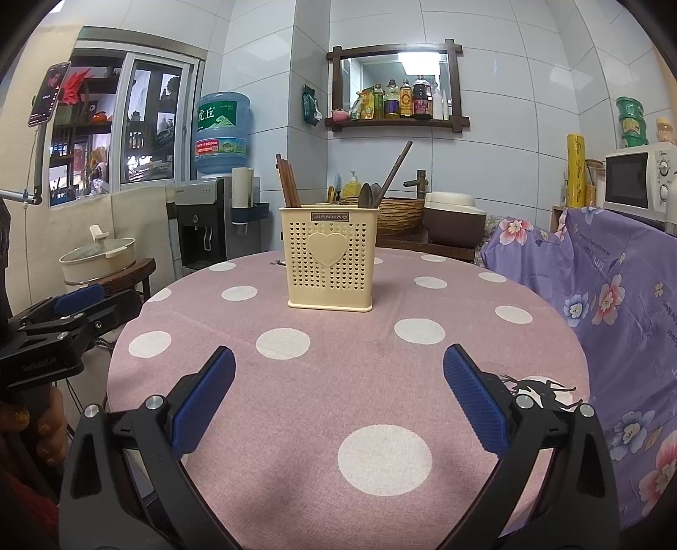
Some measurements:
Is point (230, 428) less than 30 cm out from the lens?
yes
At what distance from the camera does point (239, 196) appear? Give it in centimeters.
approximately 95.7 cm
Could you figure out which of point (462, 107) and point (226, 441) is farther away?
point (462, 107)
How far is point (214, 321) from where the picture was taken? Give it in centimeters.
approximately 35.2 cm
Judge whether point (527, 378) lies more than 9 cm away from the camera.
yes
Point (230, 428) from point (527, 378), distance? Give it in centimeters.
approximately 30.5 cm
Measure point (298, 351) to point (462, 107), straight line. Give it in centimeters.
approximately 138.6 cm
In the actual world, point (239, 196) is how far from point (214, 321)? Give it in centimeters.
approximately 74.6 cm
